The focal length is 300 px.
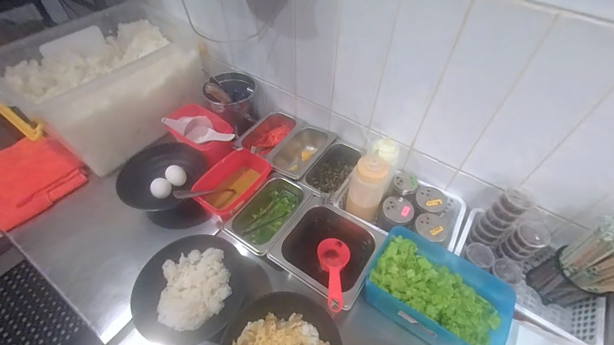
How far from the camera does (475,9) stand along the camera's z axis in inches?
16.31

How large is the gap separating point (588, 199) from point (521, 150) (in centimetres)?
12.7

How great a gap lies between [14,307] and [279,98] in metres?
1.543

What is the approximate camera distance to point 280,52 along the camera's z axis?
688 mm

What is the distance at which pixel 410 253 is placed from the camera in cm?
54.4

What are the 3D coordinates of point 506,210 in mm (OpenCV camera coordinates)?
(358, 68, 531)

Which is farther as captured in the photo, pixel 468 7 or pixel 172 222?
pixel 172 222

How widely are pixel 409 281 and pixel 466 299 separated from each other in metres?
0.090

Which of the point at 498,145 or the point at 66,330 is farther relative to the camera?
the point at 66,330

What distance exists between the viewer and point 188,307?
51.5 centimetres

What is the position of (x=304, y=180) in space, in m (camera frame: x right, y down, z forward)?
(-0.005, 0.019, 0.669)

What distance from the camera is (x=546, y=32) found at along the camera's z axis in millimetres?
388

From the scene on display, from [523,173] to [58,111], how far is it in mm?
864

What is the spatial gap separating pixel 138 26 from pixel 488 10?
806mm

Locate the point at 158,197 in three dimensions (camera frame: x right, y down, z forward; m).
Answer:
(-0.327, 0.055, 0.670)

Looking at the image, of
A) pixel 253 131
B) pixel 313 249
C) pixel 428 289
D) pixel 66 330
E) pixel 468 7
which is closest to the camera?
pixel 468 7

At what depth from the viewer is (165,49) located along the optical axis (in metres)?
0.712

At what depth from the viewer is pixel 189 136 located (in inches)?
30.68

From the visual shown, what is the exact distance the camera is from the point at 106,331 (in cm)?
55.5

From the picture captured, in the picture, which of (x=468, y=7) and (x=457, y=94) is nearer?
(x=468, y=7)

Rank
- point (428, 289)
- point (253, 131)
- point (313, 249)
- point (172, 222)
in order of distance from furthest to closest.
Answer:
point (253, 131), point (172, 222), point (313, 249), point (428, 289)

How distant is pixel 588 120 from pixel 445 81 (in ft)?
0.665

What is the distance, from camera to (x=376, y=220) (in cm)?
65.6
